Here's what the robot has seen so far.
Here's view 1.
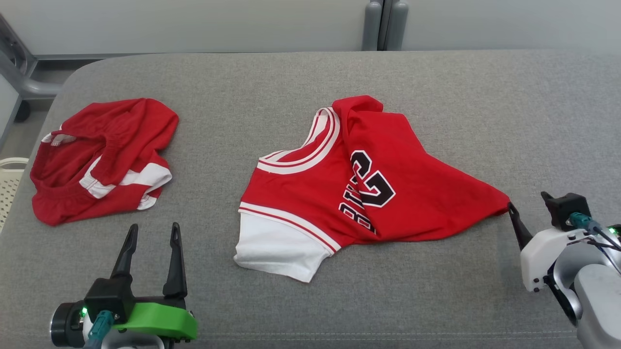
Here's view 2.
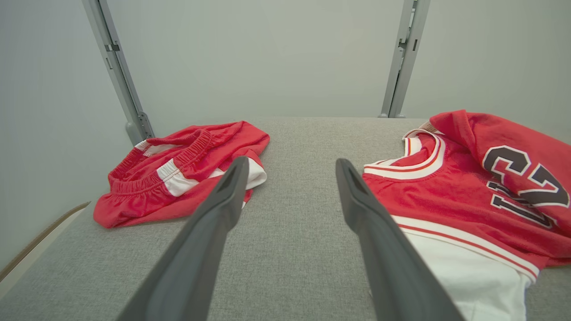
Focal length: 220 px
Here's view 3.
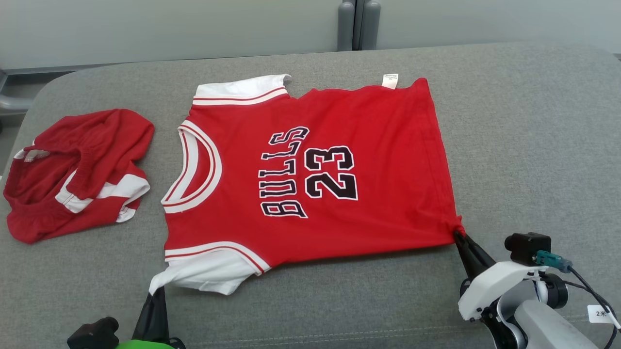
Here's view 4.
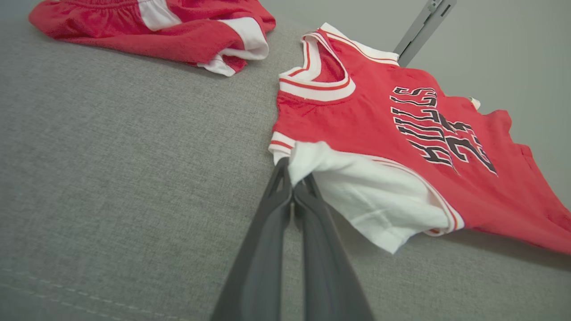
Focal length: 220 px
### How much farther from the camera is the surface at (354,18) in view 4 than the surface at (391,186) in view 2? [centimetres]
42.5

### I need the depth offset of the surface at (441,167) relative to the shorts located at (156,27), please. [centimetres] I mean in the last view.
4.0

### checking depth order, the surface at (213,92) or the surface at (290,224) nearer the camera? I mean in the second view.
surface at (290,224)

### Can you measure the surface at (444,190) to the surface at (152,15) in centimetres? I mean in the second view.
91.7

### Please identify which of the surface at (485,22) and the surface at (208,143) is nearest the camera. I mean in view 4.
surface at (208,143)

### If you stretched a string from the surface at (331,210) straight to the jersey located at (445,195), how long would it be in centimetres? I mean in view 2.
13.9

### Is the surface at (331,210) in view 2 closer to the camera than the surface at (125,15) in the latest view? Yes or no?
no

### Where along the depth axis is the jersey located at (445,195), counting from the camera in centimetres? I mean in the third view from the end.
25.5

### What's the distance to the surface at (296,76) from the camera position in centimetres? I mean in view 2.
78.2

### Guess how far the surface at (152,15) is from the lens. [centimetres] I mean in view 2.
69.6

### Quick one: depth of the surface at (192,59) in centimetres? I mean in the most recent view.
18.5

